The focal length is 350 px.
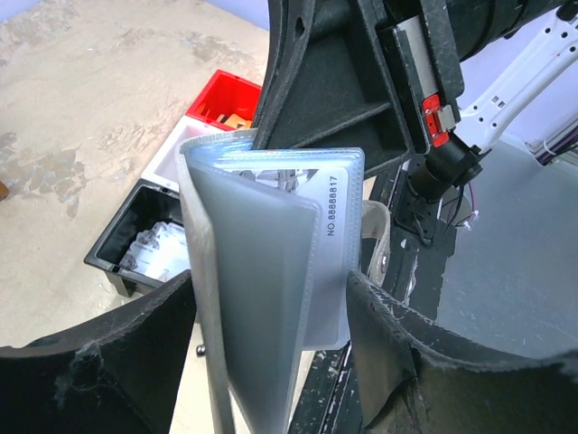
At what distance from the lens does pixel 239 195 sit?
120mm

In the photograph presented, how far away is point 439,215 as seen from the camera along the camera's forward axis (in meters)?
0.61

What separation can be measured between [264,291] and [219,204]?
0.03 meters

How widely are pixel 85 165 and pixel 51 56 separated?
0.24m

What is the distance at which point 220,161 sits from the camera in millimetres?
133

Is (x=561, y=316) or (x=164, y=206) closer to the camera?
(x=164, y=206)

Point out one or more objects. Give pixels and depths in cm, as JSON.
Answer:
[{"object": "pale silvery card", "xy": [330, 194], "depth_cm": 13.2}]

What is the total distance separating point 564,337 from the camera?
55.2 centimetres

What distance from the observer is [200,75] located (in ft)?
2.14

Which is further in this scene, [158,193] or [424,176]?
[424,176]

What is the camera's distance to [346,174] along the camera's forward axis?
13.0cm

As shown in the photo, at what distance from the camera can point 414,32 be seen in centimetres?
12.5

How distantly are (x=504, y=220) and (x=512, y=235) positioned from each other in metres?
0.03

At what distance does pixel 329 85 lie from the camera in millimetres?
141

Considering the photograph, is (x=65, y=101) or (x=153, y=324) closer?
(x=153, y=324)

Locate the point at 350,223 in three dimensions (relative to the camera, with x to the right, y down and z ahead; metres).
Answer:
(0.022, 0.001, 0.136)

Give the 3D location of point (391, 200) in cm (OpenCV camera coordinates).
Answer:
(16.8, -3.4, 60.4)

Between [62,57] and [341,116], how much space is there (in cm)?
65.3
